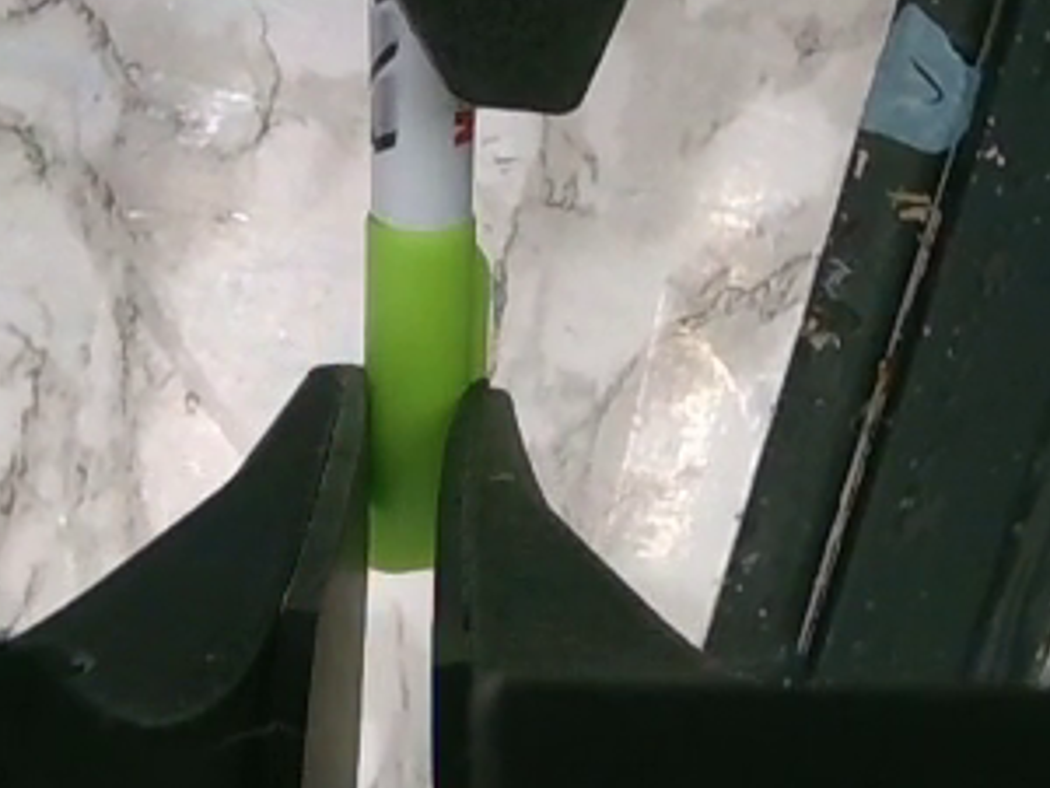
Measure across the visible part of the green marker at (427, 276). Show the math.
True size ~ 1.2 cm
Opposite edges: (369, 276), (488, 276)
Size in pixels = 488 - 369 = 119 px
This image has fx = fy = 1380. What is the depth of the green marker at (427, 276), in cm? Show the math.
Distance = focal length * true size / size in pixels = 1380 * 1.2 / 119 = 13.9 cm
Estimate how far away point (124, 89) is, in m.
0.347
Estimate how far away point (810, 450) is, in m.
0.371
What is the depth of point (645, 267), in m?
0.356
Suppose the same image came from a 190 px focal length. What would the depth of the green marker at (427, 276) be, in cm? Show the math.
Distance = focal length * true size / size in pixels = 190 * 1.2 / 119 = 1.9 cm
